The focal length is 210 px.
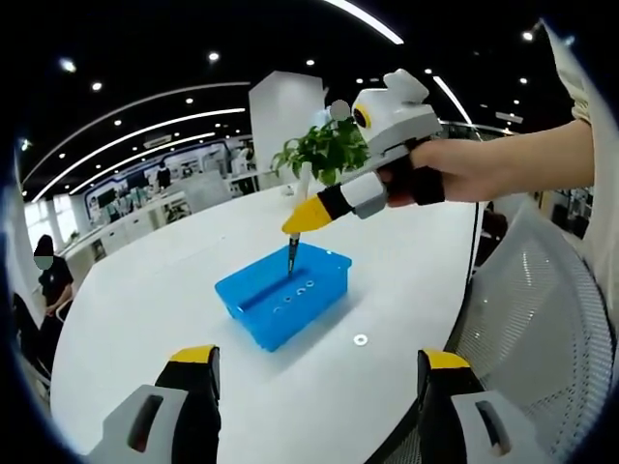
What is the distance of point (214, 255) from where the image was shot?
1.526 ft

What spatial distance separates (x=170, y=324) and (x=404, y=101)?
43.1 centimetres

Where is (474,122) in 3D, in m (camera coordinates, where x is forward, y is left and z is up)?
(3.284, -3.871, 3.304)

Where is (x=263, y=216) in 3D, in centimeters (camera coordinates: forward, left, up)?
(71.2, 21.2, 13.1)

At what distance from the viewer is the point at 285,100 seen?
2.393 m

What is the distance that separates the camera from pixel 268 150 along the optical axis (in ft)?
9.608

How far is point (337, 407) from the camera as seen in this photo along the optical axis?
6.09 inches

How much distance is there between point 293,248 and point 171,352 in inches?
9.37

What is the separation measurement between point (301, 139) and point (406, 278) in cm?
68.1

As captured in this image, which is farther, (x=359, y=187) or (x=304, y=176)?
(x=304, y=176)

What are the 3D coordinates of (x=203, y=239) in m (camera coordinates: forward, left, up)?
(0.581, 0.383, 0.042)

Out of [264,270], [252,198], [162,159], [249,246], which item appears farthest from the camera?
[162,159]

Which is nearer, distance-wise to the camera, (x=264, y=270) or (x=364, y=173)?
(x=364, y=173)

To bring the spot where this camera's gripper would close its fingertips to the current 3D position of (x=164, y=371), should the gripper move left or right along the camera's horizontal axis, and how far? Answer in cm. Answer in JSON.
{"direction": "left", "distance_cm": 7.5}

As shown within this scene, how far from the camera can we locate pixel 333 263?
314mm

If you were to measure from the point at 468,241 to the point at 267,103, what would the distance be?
3.376m

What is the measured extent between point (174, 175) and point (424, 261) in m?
5.500

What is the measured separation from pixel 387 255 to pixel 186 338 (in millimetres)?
387

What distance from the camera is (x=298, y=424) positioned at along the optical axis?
0.139 metres

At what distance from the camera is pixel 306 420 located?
14.3 cm

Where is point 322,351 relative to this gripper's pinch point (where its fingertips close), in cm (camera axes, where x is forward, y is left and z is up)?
(10.3, 0.3, -5.7)

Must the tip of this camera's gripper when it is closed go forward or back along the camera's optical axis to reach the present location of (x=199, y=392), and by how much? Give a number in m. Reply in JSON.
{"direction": "back", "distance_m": 0.061}

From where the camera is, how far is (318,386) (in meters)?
0.178

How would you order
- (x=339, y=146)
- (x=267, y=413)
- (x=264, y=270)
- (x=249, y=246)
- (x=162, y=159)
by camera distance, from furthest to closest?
(x=162, y=159)
(x=339, y=146)
(x=249, y=246)
(x=264, y=270)
(x=267, y=413)

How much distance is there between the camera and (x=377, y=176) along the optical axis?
14.8cm

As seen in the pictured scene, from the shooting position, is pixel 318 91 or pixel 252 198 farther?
pixel 318 91

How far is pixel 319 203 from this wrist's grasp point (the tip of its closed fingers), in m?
0.113
